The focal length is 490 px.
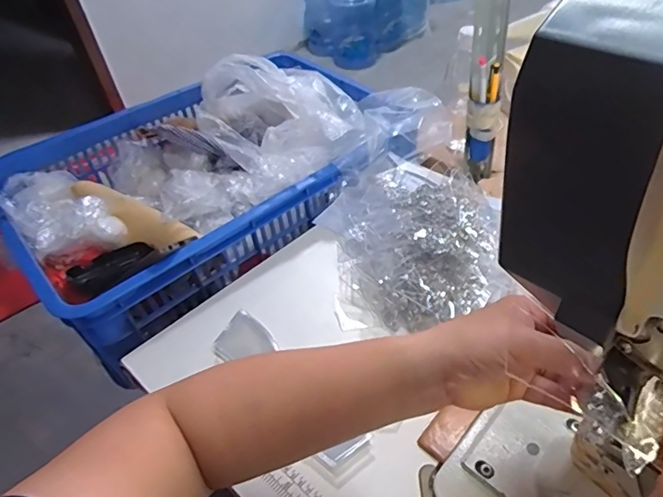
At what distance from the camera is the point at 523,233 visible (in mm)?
210

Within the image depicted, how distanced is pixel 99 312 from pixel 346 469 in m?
0.335

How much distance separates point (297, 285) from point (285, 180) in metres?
0.146

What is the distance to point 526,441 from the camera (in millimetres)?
444

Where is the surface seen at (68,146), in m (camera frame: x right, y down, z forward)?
(-0.424, -0.165, 0.837)

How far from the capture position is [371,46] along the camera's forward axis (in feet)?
8.803

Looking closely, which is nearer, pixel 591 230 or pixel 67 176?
pixel 591 230

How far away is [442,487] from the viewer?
1.457 ft

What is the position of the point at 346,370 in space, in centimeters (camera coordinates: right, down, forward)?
(1.1, 8.2, 33.2)

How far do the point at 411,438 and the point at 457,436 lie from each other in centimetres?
4.4

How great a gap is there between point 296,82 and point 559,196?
0.750m

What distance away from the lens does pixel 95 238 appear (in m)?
0.699

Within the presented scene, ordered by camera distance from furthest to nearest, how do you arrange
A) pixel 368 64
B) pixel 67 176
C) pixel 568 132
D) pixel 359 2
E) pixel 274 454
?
1. pixel 368 64
2. pixel 359 2
3. pixel 67 176
4. pixel 274 454
5. pixel 568 132

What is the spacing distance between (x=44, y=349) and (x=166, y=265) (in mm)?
1201

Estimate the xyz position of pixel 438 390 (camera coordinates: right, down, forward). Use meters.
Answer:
(0.069, 0.091, 0.312)

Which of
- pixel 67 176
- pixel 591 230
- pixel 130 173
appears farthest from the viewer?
pixel 130 173

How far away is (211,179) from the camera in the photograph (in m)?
0.741

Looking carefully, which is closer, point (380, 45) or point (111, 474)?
point (111, 474)

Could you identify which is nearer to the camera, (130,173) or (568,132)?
(568,132)

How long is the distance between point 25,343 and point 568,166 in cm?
177.1

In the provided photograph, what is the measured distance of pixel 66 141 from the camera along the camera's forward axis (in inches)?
32.71

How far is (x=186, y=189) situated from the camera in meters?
0.744

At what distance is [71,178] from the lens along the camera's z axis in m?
0.820
